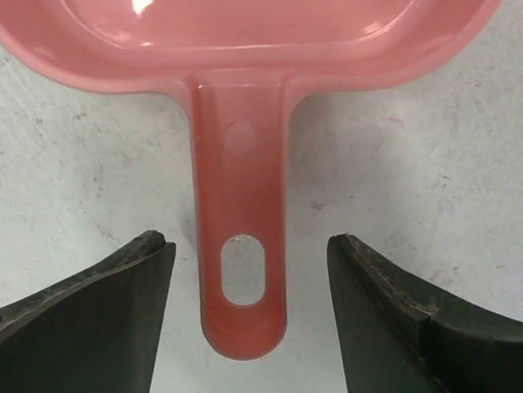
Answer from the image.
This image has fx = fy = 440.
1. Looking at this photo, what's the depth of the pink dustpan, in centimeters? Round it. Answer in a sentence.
I'd say 14cm.
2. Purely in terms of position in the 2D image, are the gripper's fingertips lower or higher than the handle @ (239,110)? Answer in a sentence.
The gripper's fingertips are lower in the 2D image.
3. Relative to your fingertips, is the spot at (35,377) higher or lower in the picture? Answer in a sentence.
In the picture, the spot at (35,377) appears lower than the fingertips.
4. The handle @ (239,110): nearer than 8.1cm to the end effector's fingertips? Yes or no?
Yes
